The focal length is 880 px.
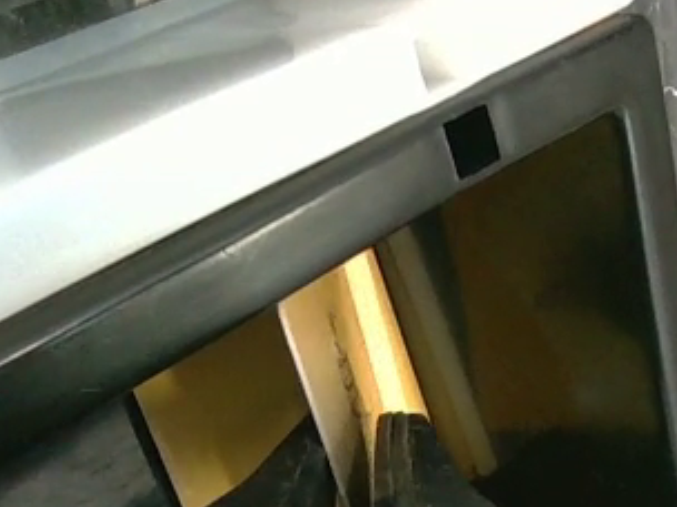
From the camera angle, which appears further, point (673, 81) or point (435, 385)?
point (673, 81)

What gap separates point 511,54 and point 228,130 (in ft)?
0.121

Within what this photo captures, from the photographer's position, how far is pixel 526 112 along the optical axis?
10.5 cm

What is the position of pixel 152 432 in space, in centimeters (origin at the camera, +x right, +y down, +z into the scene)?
(-3.3, 3.2, 15.7)

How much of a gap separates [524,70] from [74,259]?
5.6 centimetres

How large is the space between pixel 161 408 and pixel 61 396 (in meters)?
0.076

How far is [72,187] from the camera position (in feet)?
0.261

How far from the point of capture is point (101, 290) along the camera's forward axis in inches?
3.21

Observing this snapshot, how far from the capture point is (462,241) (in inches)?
6.10

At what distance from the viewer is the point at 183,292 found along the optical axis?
0.279 feet

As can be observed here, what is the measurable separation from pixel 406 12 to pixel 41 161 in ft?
0.140

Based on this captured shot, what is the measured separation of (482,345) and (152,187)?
0.313 feet

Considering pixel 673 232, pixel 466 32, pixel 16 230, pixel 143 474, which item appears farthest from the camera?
pixel 143 474

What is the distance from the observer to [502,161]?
0.104 m

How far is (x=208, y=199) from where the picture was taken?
0.086 meters

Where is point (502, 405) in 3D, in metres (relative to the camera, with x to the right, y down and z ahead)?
(0.032, 0.030, 0.167)

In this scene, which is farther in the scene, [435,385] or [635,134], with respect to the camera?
[435,385]

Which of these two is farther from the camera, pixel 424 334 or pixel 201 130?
pixel 424 334

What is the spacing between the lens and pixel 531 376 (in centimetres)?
15.6

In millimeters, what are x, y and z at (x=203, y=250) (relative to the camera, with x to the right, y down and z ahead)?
(-13, 0, 86)

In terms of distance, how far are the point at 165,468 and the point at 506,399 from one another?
65mm

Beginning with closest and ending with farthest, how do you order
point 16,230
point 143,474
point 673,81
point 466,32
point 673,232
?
point 16,230 → point 466,32 → point 673,232 → point 143,474 → point 673,81

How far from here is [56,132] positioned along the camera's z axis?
0.092 metres
